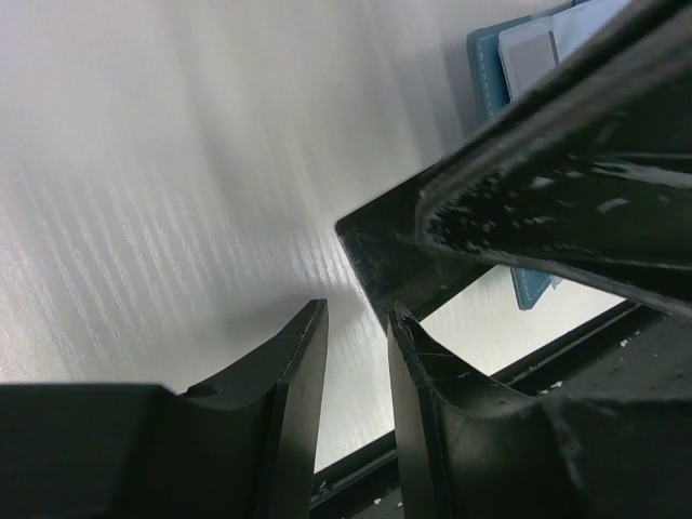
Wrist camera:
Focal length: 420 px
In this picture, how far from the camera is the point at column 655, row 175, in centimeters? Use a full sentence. Measured from the camera, the point at column 655, row 175 is 6.6cm away.
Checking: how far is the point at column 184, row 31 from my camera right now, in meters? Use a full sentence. The z-distance from the camera to the point at column 184, row 31 is 0.122m.
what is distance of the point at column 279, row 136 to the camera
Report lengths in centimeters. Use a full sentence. The z-distance from the camera to the point at column 279, row 136 is 13.8cm.
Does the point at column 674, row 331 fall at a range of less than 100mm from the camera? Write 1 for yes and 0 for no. 0
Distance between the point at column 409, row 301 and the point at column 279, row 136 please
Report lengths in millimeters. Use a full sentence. The segment joining the point at column 409, row 301 and the point at column 279, row 136 has a length of 79mm.
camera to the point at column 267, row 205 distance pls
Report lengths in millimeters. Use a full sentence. The estimated depth of the point at column 267, row 205 from the camera is 139mm.
